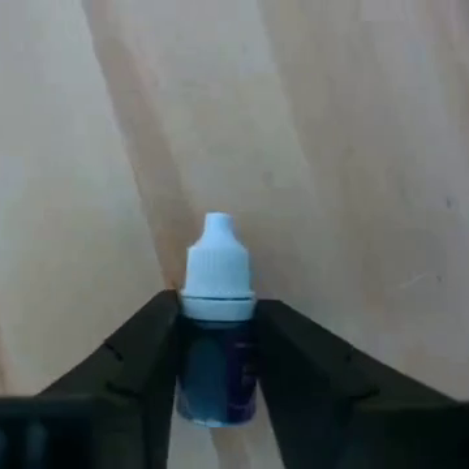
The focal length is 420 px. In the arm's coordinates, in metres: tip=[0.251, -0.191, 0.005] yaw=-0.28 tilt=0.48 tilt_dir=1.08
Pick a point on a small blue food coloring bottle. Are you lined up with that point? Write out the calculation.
Small blue food coloring bottle: pixel (214, 341)
Where the gripper would land: (218, 314)
Offset right in the picture ~ -0.004 m
Offset up in the picture ~ -0.005 m
Picture right, in the arm's axes = (cos(yaw), sin(yaw)) = (cos(-0.28), sin(-0.28)) = (0.961, -0.276)
Picture up, in the arm's axes = (-sin(yaw), cos(yaw)) = (0.276, 0.961)
Move = offset right * picture right + offset up * picture up = -0.004 * (0.961, -0.276) + (-0.005) * (0.276, 0.961) = (-0.005, -0.004) m
New position = tip + move = (0.251, -0.191) + (-0.005, -0.004) = (0.246, -0.195) m
Length of the move = sqrt((-0.005)**2 + (-0.004)**2) = 0.006 m
Lined up (within 0.02 m)? 0.006 < 0.02, so yes
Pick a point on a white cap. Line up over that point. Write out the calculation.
White cap: pixel (218, 266)
Where the gripper would land: (218, 314)
Offset right in the picture ~ -0.002 m
Offset up in the picture ~ 0.012 m
Picture right, in the arm's axes = (cos(yaw), sin(yaw)) = (cos(-0.28), sin(-0.28)) = (0.961, -0.276)
Picture up, in the arm's axes = (-sin(yaw), cos(yaw)) = (0.276, 0.961)
Move = offset right * picture right + offset up * picture up = -0.002 * (0.961, -0.276) + 0.012 * (0.276, 0.961) = (0.001, 0.012) m
New position = tip + move = (0.251, -0.191) + (0.001, 0.012) = (0.252, -0.179) m
Length of the move = sqrt(0.001**2 + 0.012**2) = 0.012 m
Lined up already (within 0.02 m)? 0.012 < 0.02, so yes
